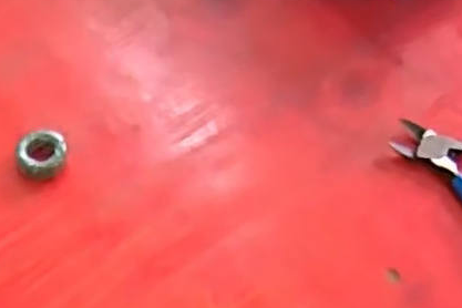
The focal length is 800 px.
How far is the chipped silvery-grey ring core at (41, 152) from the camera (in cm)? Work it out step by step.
Edges: (14, 155), (67, 155)
Real span ≈ 3.4 cm
Apparent span = 67 − 14 = 53 px
Depth = focal length × real span ÷ apparent span = 800 × 3.4 ÷ 53 = 51.3 cm
